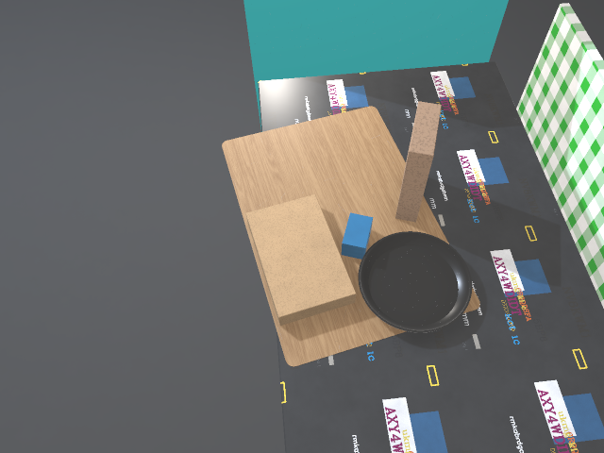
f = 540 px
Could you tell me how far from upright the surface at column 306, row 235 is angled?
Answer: 90°.
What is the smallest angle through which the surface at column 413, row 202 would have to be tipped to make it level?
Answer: 90°.
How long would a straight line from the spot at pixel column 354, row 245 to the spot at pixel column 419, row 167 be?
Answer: 0.18 metres.
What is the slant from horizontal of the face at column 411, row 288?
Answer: 0°.
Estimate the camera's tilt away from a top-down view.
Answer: 33°.
